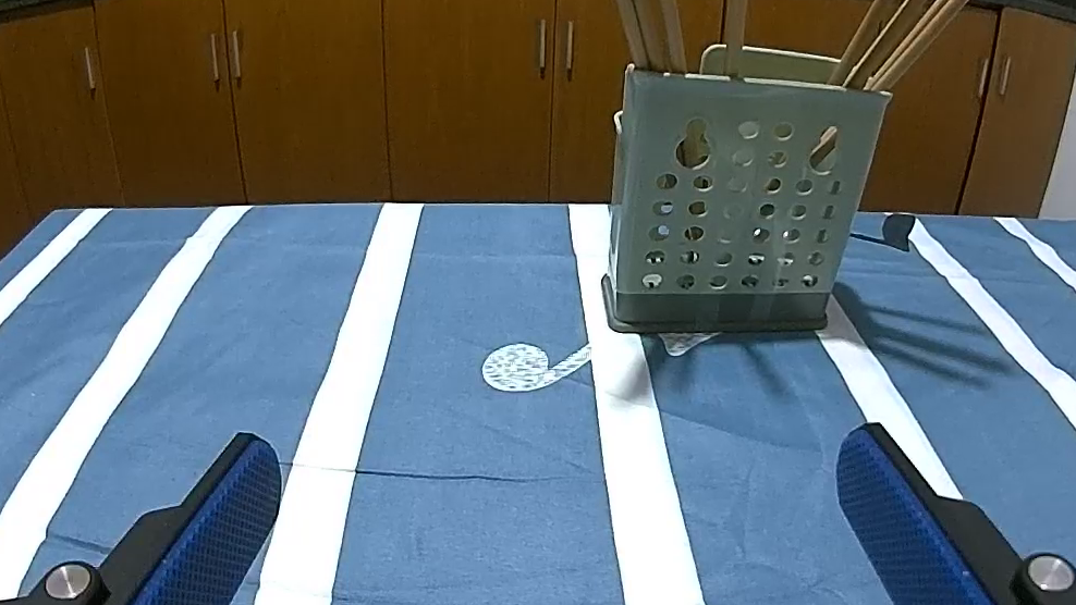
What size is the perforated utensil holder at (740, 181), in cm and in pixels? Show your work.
Real size: about 15.5 cm
Edge pixels: (734, 330), (758, 49)
Size in the image = sqrt((758 - 734)^2 + (330 - 49)^2) = 282 px
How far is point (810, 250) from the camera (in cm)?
34.3
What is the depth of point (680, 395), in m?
0.313
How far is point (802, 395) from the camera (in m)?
0.314
